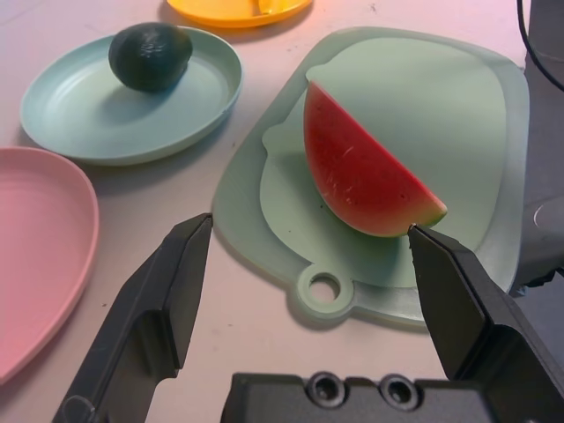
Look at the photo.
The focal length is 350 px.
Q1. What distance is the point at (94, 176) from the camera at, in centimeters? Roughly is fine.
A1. 29 cm.

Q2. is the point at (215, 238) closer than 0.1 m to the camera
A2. No.

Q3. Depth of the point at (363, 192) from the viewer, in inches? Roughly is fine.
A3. 8 in.

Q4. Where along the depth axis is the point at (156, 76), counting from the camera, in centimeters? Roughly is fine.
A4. 32 cm.

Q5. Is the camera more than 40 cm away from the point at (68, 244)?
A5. No.

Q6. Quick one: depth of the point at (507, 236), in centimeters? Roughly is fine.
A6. 23 cm.

